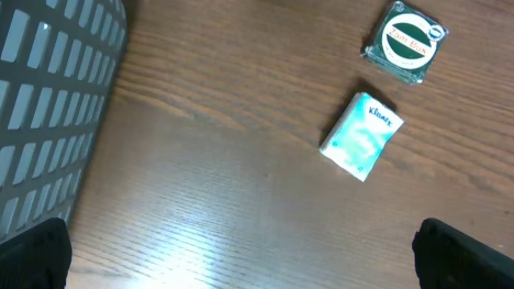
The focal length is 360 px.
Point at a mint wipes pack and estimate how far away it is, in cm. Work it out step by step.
Location: (369, 123)
Endpoints: (340, 166), (382, 104)
Span in the image = √((382 - 340)² + (166 - 104)²) = 75 px
Physical span ≈ 7.3 cm
Depth = focal length × physical span / span in the image = 360 × 7.3 / 75 = 35.0 cm
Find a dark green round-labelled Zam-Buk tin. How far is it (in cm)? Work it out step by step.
Location: (410, 35)
Endpoints: (389, 72), (423, 14)
Span in the image = √((423 - 389)² + (72 - 14)²) = 67 px
Physical span ≈ 6.7 cm
Depth = focal length × physical span / span in the image = 360 × 6.7 / 67 = 36.0 cm
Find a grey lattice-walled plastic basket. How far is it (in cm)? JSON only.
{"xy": [6, 15], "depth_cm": 16.9}
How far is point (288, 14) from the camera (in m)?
0.386
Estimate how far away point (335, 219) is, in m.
0.377
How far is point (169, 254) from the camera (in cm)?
37.8
